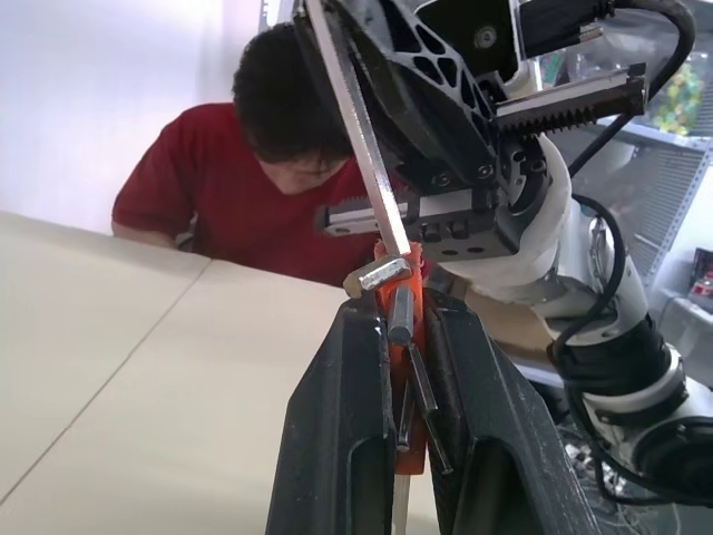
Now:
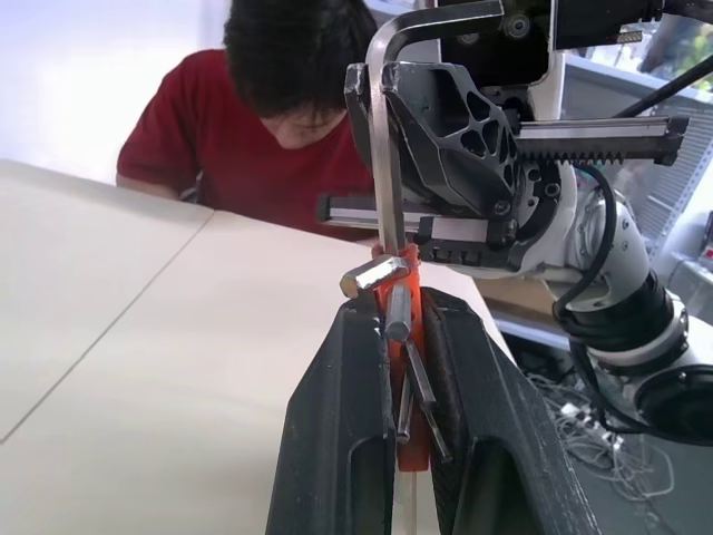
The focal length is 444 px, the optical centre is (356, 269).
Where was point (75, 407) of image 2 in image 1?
[74, 464]
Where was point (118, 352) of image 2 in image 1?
[117, 406]
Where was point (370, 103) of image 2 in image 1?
moved
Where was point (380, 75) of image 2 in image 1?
moved
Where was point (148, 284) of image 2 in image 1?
[147, 335]
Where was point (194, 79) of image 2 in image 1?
[193, 133]
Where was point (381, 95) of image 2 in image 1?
moved
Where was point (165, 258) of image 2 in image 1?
[163, 307]
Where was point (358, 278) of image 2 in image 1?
moved
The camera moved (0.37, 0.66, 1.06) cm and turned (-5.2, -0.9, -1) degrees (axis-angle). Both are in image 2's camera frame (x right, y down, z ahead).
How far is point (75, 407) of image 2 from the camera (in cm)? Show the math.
Match in image 1: (74, 464)
Lens distortion: small
Without the rotation = (74, 464) rotated by (5.2, 0.9, 1) degrees = (90, 411)
Shift in x = 90 - 75 = 15 px
Pixels from centre = 90 - 356 = -266 px
Depth = (focal length * move right - pixels from centre * move ahead) / shift = (444 * 0.37 - (-266) * 1.06) / 15 = (164.28 - (-281.96)) / 15 = 446.24 / 15 = 29.7 cm
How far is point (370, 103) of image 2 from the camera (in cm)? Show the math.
Match in image 1: it moved, so can't triangulate
Estimated depth: about 8.9 cm
